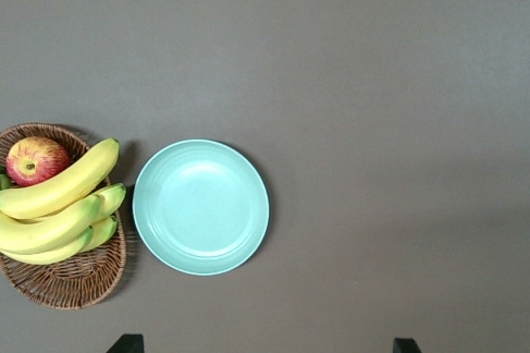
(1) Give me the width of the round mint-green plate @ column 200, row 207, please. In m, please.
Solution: 0.20
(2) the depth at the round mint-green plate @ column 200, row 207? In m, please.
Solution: 0.63
